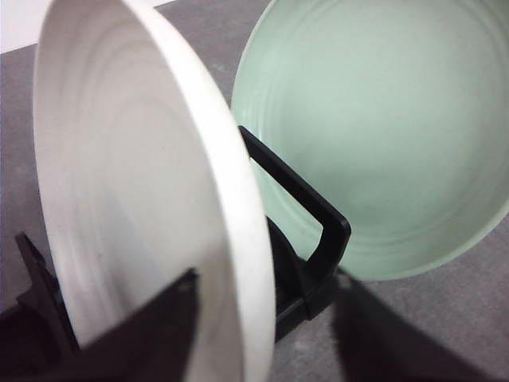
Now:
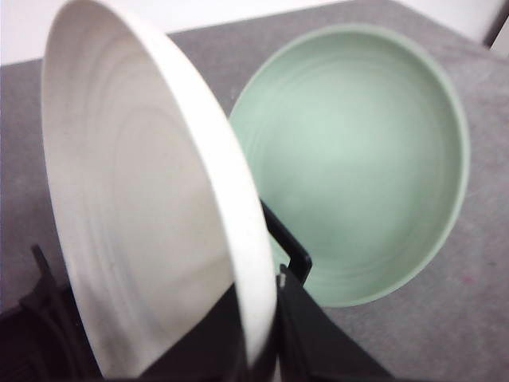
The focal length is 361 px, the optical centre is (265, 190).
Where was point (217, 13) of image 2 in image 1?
out of view
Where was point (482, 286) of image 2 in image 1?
out of view
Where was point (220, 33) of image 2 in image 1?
out of view
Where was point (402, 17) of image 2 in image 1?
out of view
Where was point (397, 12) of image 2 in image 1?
out of view
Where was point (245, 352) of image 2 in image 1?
on the gripper
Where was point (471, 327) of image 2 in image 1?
out of view
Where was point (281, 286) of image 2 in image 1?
on the gripper
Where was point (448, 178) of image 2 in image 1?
out of view
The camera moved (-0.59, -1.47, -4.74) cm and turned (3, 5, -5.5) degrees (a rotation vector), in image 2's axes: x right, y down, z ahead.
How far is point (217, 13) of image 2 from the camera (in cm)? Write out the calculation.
In image 1: out of view, so can't triangulate
Depth ≈ 63.1 cm
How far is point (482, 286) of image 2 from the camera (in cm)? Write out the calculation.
In image 1: out of view, so can't triangulate
Depth ≈ 33.6 cm
